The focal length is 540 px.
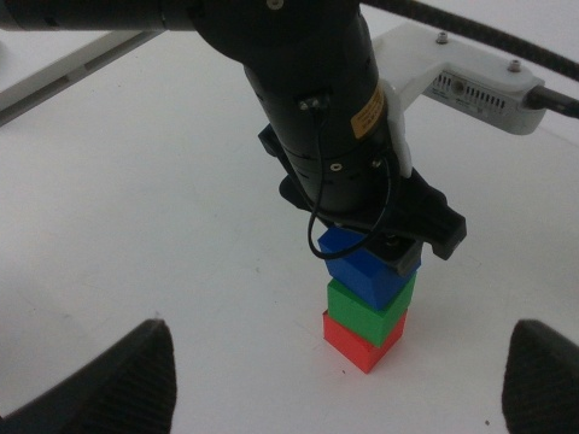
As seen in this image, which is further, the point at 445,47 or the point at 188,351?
the point at 188,351

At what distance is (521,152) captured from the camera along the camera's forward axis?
0.606 metres

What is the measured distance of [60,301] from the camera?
1.733 ft

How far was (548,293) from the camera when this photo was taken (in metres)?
0.503

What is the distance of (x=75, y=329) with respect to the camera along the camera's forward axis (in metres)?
0.510

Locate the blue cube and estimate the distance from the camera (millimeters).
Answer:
(361, 271), 354 millimeters

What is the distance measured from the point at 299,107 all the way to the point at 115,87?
1.801ft

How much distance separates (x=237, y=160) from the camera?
62.2 cm

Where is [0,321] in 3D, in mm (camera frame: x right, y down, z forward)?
(-268, 97, 520)

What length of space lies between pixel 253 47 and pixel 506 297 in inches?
15.71

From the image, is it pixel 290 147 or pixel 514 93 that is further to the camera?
pixel 514 93

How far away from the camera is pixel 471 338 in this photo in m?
0.482

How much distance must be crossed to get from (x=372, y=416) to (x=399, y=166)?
24.8 cm

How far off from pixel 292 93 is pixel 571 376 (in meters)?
0.155

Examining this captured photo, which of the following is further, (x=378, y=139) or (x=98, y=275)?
(x=98, y=275)

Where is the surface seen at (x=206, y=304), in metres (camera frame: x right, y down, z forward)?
(-0.077, 0.082, 0.516)

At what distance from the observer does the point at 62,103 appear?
0.697 m

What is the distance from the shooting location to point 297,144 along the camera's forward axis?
247 millimetres

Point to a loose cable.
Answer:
(575, 109)
